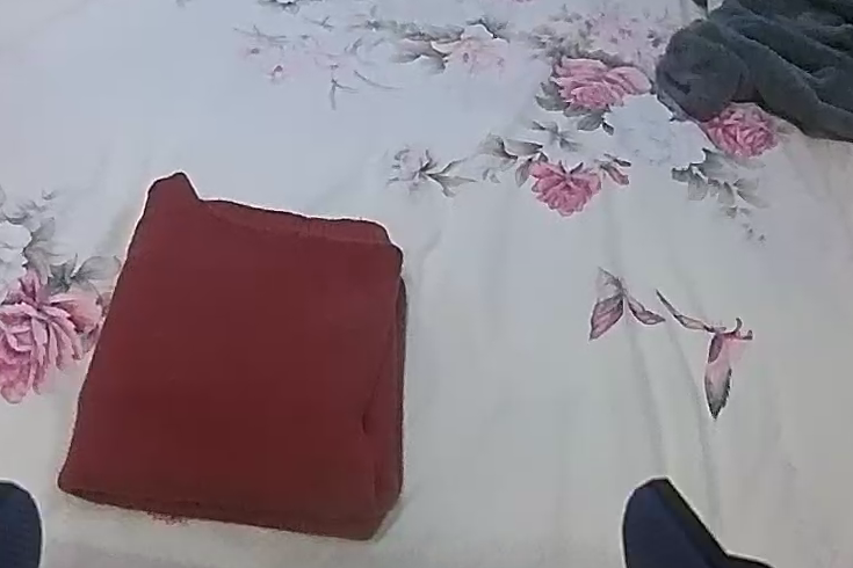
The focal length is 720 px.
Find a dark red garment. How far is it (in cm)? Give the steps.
Pixel: (244, 376)
Endpoints: (101, 329), (403, 404)
Size in the image = sqrt((403 - 101)**2 + (404 - 329)**2) = 311 px
Actual size ~ 24.4 cm
Distance = focal length * actual size / size in the image = 720 * 24.4 / 311 = 56.5 cm
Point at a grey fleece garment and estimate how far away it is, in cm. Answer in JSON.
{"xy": [830, 51], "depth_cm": 84.0}
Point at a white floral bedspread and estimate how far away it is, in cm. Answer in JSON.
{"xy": [505, 370], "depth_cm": 58.1}
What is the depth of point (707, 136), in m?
0.831
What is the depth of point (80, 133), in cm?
78.9
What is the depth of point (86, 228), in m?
0.672
